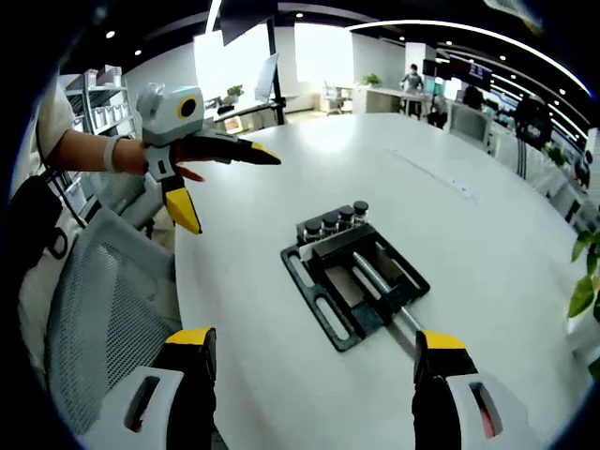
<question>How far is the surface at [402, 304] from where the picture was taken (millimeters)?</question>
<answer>165 mm</answer>
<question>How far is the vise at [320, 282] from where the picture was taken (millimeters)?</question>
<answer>232 mm</answer>
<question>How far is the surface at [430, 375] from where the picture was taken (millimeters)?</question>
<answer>79 mm</answer>
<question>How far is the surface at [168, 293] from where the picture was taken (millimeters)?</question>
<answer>237 mm</answer>
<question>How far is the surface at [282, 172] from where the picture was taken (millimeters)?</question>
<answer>435 mm</answer>
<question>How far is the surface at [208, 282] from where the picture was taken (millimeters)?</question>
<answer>243 mm</answer>
